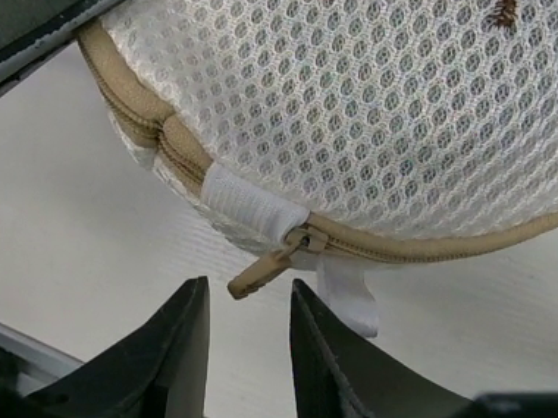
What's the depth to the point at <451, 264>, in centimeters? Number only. 24.4
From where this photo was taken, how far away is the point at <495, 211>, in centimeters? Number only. 13.4
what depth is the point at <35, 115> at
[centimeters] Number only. 29.7
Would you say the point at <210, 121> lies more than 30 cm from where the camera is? Nope.
